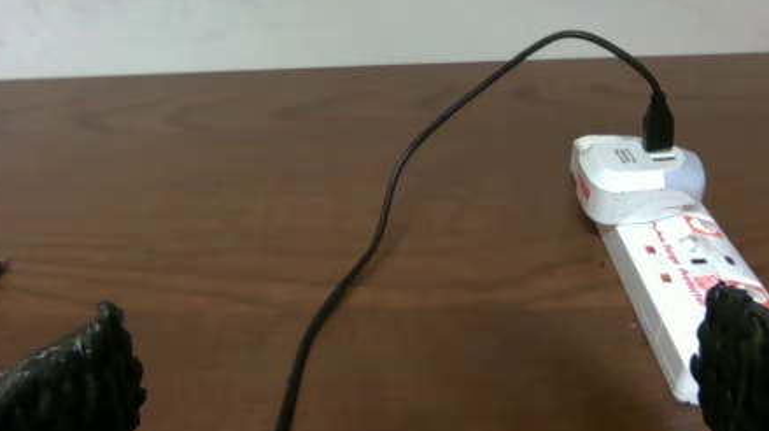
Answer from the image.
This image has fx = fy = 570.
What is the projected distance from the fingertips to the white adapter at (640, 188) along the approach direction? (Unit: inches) 8.4 inches
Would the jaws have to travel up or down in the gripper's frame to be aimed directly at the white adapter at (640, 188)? down
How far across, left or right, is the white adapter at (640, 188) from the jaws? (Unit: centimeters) 13.3 centimeters to the right
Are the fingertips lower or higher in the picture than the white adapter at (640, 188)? lower
